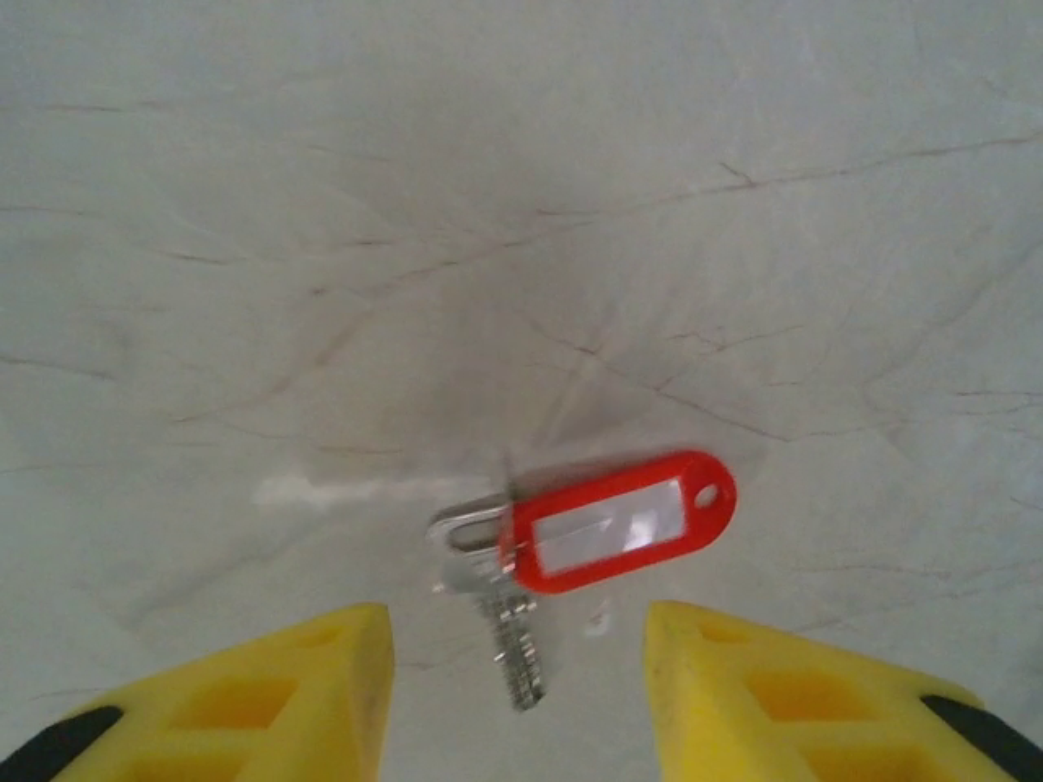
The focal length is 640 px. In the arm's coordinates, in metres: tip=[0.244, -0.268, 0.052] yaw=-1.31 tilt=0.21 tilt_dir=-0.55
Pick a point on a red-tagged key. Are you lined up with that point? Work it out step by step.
Red-tagged key: pixel (611, 525)
Where the gripper would land: (488, 520)
Error right in the image ≈ 0.024 m
Error up in the image ≈ -0.001 m
Image right, in the arm's axes = (cos(yaw), sin(yaw)) = (cos(-1.31), sin(-1.31)) = (0.258, -0.966)
Image up, in the arm's axes = (-sin(yaw), cos(yaw)) = (0.966, 0.258)
Move = error right × image right + error up × image up = 0.024 × (0.258, -0.966) + (-0.001) × (0.966, 0.258) = (0.005, -0.023) m
Goal = tip + move = (0.244, -0.268) + (0.005, -0.023) = (0.249, -0.291) m
Distance to move = √(0.005² + (-0.023)²) = 0.024 m
Lined up (within 0.02 m)? 0.024 ≥ 0.02, so no
